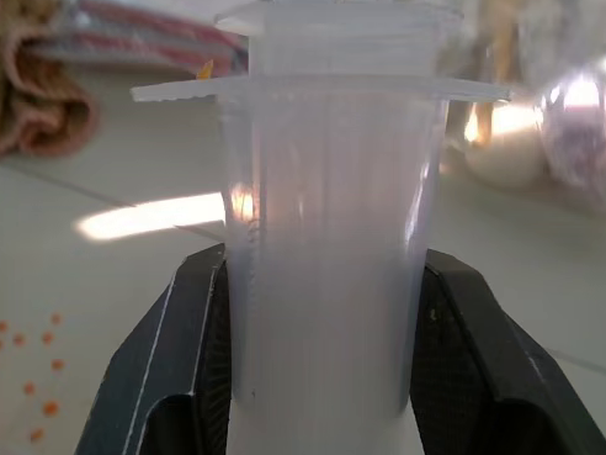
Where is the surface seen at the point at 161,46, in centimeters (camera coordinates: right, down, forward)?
(-12.2, -15.6, 41.2)

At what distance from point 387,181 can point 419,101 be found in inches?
0.50

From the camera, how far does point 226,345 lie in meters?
0.08

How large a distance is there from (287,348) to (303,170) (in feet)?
0.10

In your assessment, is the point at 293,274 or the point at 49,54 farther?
the point at 49,54

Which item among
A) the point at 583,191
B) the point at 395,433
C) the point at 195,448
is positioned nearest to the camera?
the point at 195,448

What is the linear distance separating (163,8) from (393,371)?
0.46 m

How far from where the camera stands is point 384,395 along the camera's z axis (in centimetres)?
8.4

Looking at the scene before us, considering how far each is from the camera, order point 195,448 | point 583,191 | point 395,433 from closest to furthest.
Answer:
point 195,448 → point 395,433 → point 583,191

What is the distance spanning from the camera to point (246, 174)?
7.6 cm

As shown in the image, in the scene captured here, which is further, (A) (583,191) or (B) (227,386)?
(A) (583,191)

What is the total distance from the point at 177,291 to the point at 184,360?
1.5 cm

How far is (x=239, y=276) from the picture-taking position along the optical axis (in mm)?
79

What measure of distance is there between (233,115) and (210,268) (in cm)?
2.5

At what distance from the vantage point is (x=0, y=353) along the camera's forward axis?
0.965 feet

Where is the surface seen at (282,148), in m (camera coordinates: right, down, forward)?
(-0.003, -0.012, 0.073)

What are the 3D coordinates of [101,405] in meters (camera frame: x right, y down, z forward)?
(-0.025, 0.022, 0.058)

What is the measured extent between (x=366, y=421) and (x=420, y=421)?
0.033ft

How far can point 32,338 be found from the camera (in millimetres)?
302

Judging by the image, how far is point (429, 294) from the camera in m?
0.08

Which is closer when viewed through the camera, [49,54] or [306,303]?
[306,303]

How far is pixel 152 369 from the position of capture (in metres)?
0.06

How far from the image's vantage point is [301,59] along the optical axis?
0.08m
